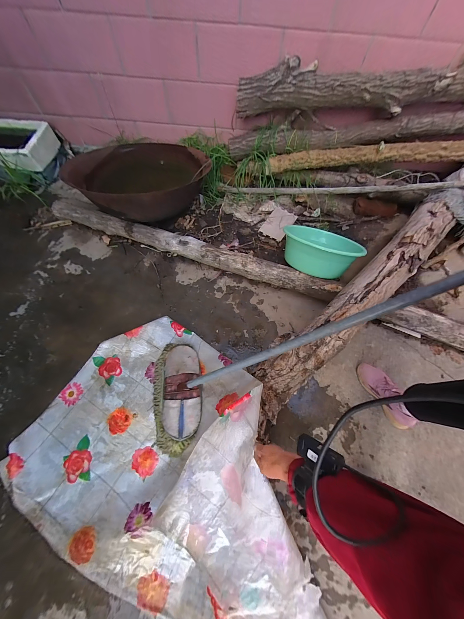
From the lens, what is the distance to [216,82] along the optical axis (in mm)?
1129

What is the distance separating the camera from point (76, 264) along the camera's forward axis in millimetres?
1109

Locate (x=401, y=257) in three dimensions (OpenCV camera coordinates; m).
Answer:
(0.623, -0.190, 0.818)

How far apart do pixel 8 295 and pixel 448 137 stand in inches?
90.07

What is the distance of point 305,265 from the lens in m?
0.957

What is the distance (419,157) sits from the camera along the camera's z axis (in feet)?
3.634

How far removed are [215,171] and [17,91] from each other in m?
1.179

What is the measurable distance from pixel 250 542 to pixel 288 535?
0.111m

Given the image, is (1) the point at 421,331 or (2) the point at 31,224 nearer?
(1) the point at 421,331

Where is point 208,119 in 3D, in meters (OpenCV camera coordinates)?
(-0.136, -1.084, 1.271)

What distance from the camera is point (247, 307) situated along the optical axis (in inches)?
41.31

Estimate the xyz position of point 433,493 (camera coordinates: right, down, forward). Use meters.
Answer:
(0.659, 0.599, 0.728)

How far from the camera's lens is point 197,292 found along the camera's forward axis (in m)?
1.067

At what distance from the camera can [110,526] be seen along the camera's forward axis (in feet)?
2.206

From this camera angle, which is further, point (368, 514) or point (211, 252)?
point (211, 252)

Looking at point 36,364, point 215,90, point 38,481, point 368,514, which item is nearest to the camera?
point 368,514

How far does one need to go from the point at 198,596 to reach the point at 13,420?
2.690 feet

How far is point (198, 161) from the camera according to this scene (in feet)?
3.889

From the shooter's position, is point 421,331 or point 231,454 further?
point 421,331

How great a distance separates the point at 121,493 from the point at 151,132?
69.51 inches

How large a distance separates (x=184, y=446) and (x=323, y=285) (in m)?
0.810

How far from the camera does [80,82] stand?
1.137 m

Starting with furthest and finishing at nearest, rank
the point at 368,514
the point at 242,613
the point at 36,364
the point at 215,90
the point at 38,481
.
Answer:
the point at 215,90 → the point at 36,364 → the point at 38,481 → the point at 242,613 → the point at 368,514
